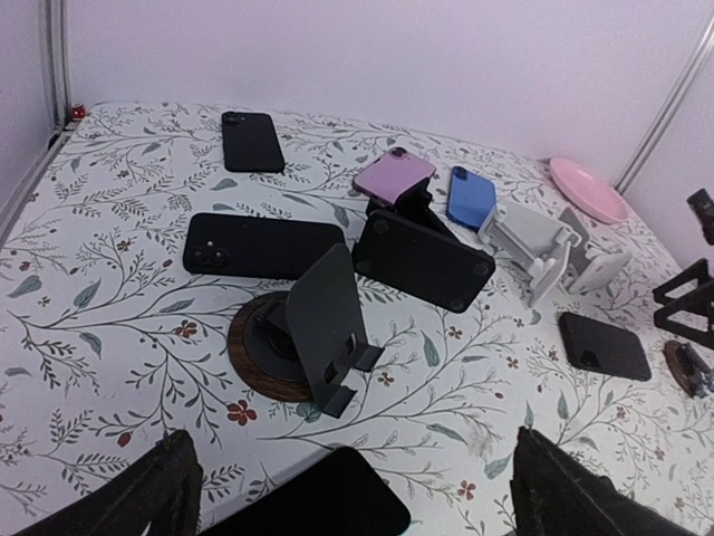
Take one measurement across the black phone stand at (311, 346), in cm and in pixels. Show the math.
Actual size ≈ 9.0 cm
Endpoints: (252, 386), (360, 315)
Apparent size = √((360 − 252)² + (386 − 315)²) = 129 px
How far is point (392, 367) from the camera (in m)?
0.29
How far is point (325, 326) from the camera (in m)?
0.23
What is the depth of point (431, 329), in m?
0.32
